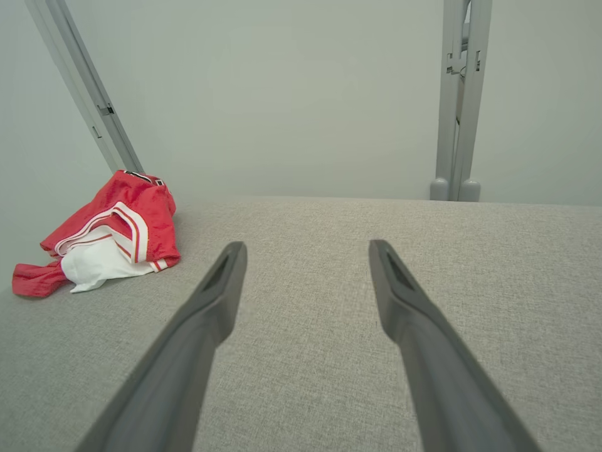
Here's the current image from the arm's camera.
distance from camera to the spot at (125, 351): 28.7 centimetres.
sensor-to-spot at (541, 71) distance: 54.8 centimetres.
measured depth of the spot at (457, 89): 62.2 centimetres.
